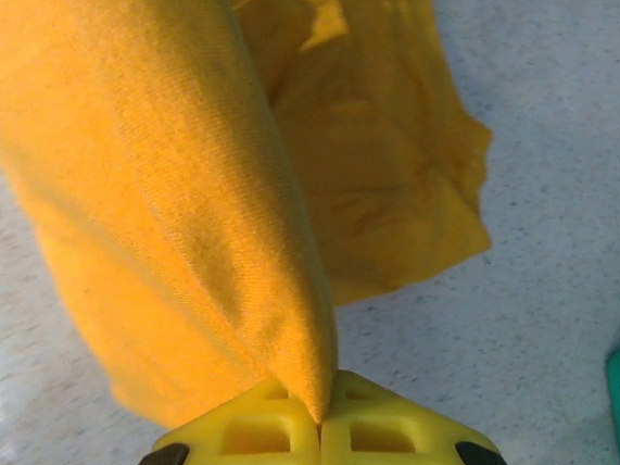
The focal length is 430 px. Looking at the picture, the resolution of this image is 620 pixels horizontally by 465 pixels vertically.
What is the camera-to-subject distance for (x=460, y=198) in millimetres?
288

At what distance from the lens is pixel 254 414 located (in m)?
0.072

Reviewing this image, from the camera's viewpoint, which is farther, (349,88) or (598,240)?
(598,240)

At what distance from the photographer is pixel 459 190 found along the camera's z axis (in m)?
0.288

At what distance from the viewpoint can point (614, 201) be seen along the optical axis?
1.126ft

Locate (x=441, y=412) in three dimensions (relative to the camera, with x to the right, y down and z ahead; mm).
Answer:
(91, 125, 292)

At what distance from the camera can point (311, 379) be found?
7.6cm

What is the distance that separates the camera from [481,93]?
296 mm

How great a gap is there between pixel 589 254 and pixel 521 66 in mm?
158

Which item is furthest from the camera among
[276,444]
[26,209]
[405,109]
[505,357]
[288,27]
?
[505,357]

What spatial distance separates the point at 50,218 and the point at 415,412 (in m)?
0.188

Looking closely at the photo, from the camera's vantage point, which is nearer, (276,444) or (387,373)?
(276,444)

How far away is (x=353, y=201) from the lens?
0.840ft

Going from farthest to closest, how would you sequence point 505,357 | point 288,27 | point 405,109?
point 505,357 > point 405,109 > point 288,27

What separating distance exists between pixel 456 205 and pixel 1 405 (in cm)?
28.2

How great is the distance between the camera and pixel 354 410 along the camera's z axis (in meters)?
0.072

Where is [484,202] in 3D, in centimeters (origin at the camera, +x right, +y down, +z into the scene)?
(12.4, -2.1, 29.9)

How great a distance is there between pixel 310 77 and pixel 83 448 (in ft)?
0.774

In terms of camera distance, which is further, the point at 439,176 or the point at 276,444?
the point at 439,176

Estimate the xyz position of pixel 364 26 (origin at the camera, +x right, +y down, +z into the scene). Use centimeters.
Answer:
(3.3, -12.6, 26.0)

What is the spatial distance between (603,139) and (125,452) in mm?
402

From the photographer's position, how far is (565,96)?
1.059 ft

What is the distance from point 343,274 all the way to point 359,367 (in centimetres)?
6.3
